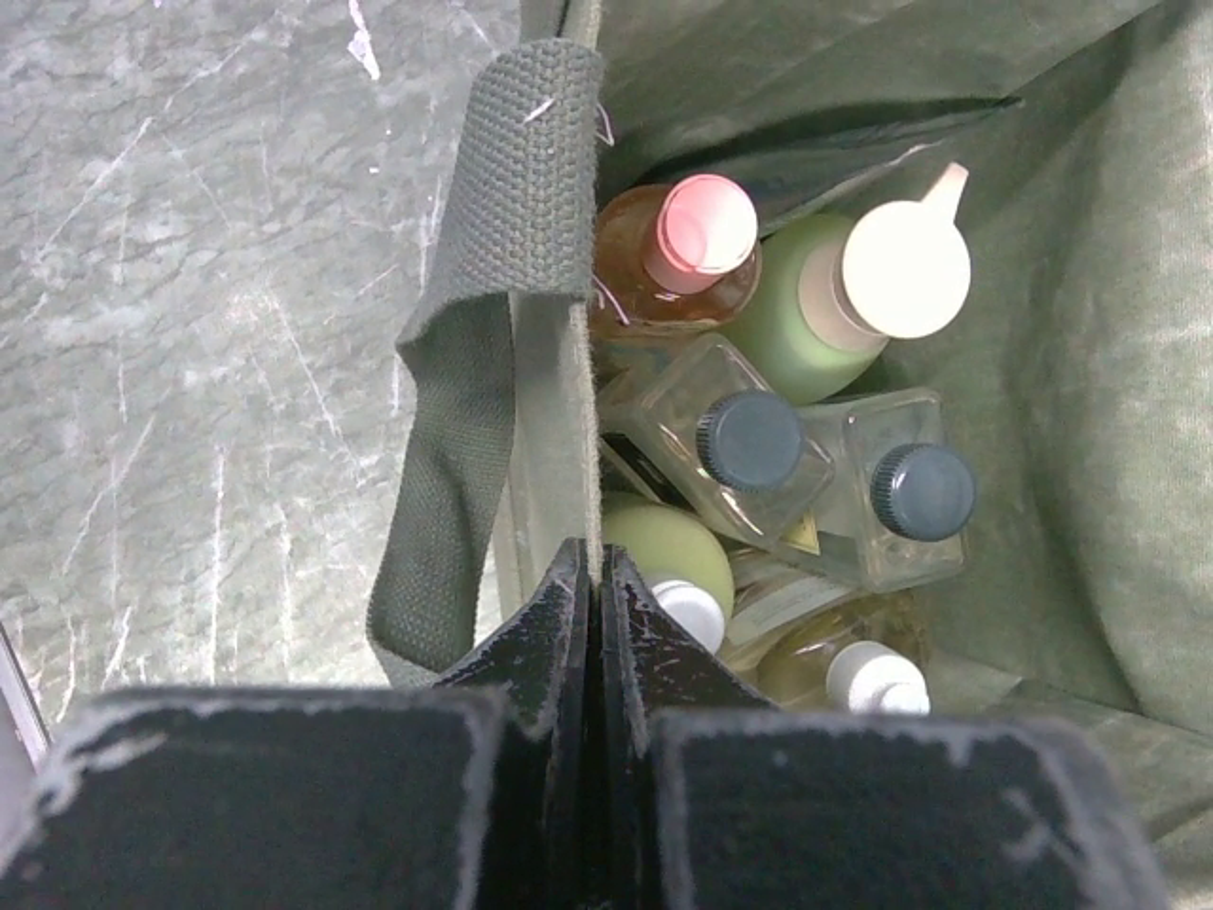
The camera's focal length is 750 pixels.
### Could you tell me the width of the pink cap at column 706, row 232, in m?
0.030 meters.

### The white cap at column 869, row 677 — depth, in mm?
256 millimeters.

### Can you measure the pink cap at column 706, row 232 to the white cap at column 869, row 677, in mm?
160 millimeters.

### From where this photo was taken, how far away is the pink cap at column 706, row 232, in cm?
22.6 centimeters.

